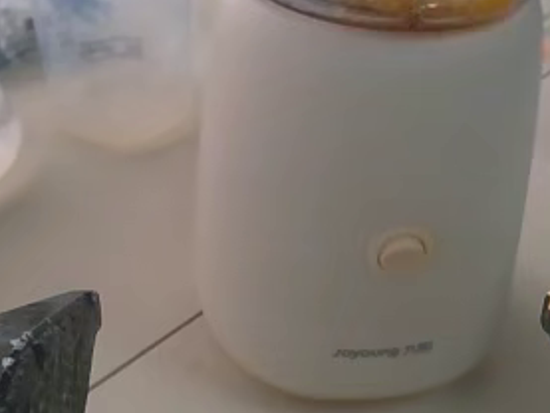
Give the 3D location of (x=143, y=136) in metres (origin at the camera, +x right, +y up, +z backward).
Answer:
(-0.074, 0.039, -0.443)

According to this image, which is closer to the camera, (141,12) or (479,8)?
(479,8)

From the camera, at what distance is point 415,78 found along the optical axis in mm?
235

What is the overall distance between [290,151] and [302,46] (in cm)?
3.3

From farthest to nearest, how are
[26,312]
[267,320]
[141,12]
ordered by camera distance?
[141,12], [267,320], [26,312]

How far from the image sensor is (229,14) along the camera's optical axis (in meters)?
0.259

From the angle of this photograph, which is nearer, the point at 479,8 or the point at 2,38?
the point at 479,8

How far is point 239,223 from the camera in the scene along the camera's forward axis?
0.275 meters

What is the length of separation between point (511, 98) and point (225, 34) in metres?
0.093

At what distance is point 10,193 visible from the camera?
1.359ft

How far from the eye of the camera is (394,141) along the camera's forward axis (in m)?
0.242

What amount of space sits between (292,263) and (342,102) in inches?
2.36

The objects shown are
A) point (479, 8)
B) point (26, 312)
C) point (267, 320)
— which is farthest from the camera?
point (267, 320)

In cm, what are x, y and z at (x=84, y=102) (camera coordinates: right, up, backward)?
(-10.4, 5.7, -43.1)

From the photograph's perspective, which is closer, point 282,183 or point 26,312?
point 26,312

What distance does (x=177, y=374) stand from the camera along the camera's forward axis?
1.066ft

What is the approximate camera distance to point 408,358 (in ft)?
0.947

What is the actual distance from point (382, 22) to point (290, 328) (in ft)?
0.369

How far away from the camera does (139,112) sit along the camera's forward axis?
1.427 ft

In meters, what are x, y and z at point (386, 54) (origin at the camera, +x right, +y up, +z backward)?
(0.032, 0.044, -0.234)

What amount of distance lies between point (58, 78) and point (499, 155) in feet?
0.869

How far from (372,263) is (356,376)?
0.054 metres

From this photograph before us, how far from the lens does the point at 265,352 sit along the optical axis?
295mm
